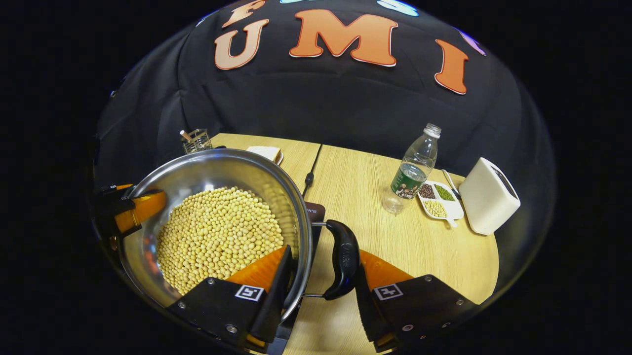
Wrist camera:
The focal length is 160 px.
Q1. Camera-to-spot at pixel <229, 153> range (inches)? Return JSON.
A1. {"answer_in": 8.3}

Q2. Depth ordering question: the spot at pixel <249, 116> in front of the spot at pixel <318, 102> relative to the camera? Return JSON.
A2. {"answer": false}

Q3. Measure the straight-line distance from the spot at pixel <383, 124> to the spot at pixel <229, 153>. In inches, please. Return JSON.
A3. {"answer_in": 21.9}

